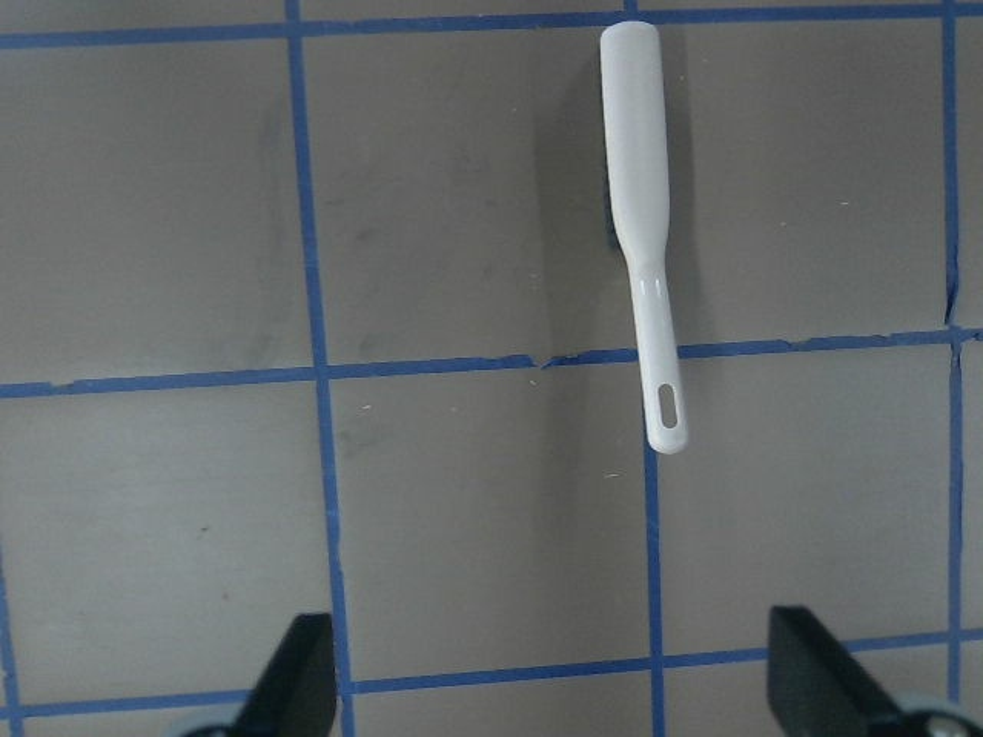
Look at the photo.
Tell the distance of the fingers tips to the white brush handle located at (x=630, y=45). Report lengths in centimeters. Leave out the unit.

39.8

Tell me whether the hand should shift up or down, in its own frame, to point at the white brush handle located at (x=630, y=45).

up

